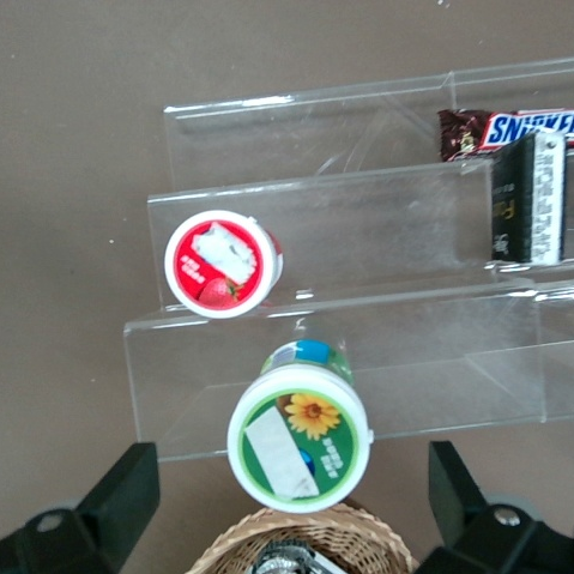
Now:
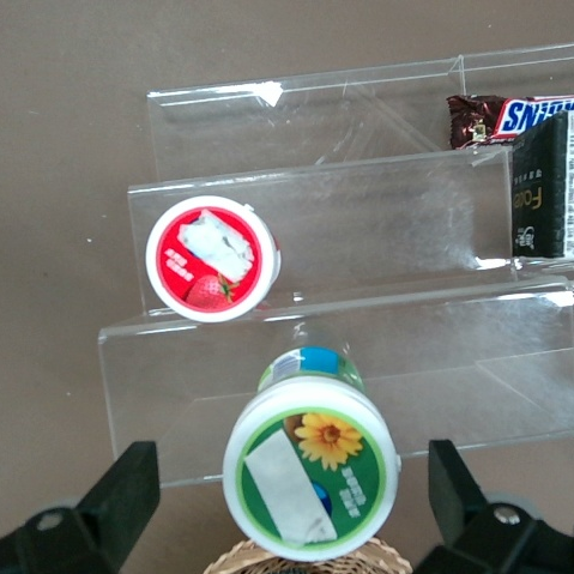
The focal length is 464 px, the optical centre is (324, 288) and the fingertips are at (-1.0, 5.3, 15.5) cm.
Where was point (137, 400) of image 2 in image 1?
[156, 386]
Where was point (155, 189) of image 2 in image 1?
[171, 199]
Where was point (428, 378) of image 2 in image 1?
[409, 369]
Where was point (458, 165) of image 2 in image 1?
[443, 177]
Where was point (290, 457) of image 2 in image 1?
[281, 428]
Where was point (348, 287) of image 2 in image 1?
[343, 286]
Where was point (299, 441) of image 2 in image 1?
[289, 416]
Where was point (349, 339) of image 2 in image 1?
[342, 334]
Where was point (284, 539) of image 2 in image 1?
[276, 495]
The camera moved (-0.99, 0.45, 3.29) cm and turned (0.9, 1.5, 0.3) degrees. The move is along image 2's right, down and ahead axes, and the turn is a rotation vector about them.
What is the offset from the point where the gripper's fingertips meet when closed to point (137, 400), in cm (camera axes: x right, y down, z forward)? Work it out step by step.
In image 1: (156, 386)
Lens distortion: small
Corrected for the turn = (156, 386) rotated by (-0.9, -1.5, -0.3) degrees = (142, 396)
Shift in x = 142 - 137 = 5 px, too small to triangulate
Depth ~ 22.0 cm
Right of the camera ~ -9.0 cm
Down from the camera ~ 5.4 cm
Offset = (right, down, depth) - fingertips = (-9.0, 5.4, 22.0) - (-1.0, 5.3, 15.5) = (-8.0, 0.1, 6.5) cm
Between the fingers? no
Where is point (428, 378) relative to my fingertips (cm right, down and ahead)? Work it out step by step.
In image 1: (409, 369)
Lens distortion: small
Corrected for the turn = (409, 369) rotated by (-0.9, -1.5, -0.3) degrees = (397, 376)
Shift in x = 397 - 428 = -31 px
Pixels from centre = 397 - 324 = 73 px
Depth = (focal length * move right - pixels from centre * move ahead) / shift = (464 * (-0.99) - 73 * 3.29) / (-31) = (-459.36 - 240.17) / (-31) = -699.53 / (-31) = 22.6 cm
Right of the camera = (x - centre x) * depth / focal length = (428 - 324) * 22.6 / 464 = 5.1 cm
Down from the camera = (y - centre y) * depth / focal length = (378 - 288) * 22.6 / 464 = 4.4 cm
Offset = (right, down, depth) - fingertips = (5.1, 4.4, 22.6) - (-1.0, 5.3, 15.5) = (6.1, -0.9, 7.1) cm
Between the fingers? no
